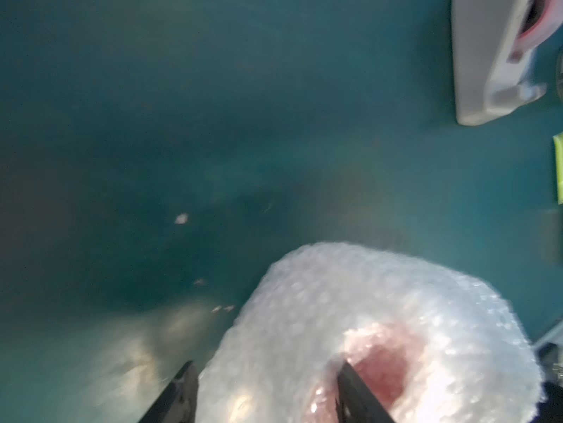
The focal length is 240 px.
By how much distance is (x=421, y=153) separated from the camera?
8.82 inches

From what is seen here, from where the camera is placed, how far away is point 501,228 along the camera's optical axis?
29.4 centimetres

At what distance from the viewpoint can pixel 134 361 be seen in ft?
0.43

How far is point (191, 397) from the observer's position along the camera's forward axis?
3.11 inches

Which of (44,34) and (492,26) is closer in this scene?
(44,34)

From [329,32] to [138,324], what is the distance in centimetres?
21.9

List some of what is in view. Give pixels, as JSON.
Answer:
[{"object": "mug", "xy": [381, 369]}]

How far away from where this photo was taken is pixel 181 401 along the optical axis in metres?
0.07

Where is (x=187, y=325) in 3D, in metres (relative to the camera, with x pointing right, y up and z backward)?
(-0.059, -0.066, -0.142)

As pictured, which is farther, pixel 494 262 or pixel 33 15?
pixel 494 262

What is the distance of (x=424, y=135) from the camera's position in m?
0.22

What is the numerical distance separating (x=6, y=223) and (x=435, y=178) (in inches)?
12.11

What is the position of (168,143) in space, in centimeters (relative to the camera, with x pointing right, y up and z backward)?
(-6.5, 3.6, -13.2)

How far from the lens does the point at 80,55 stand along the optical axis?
113mm

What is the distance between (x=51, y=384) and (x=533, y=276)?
50.9 cm

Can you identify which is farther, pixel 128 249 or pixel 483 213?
pixel 483 213

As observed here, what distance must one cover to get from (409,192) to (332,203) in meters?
0.08

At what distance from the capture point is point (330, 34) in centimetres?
17.4
